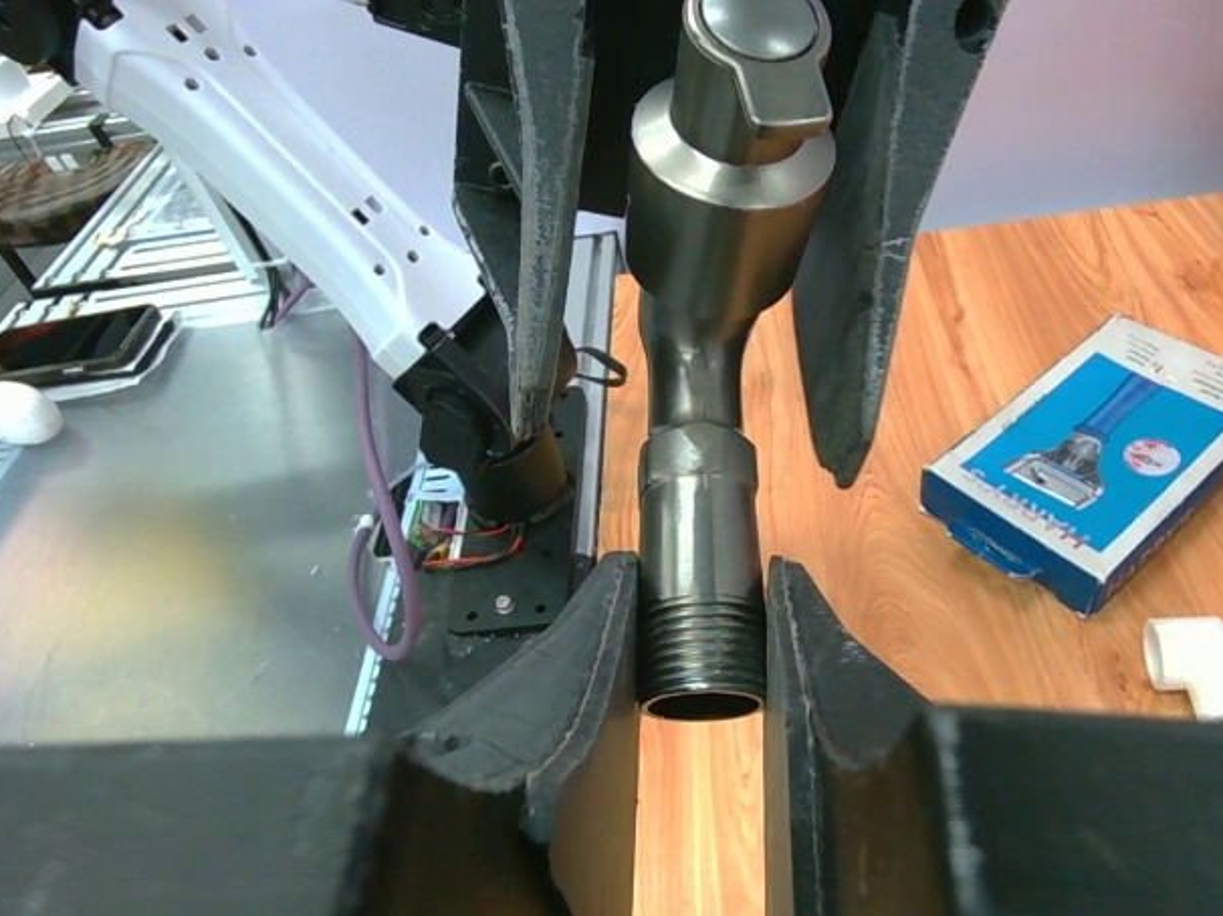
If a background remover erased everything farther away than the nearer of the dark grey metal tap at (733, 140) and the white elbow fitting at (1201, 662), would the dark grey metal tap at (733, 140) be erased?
no

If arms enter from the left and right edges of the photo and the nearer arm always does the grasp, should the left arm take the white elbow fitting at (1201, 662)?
no

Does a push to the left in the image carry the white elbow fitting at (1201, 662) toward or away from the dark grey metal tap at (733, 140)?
toward

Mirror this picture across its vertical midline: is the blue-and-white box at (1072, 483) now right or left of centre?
left

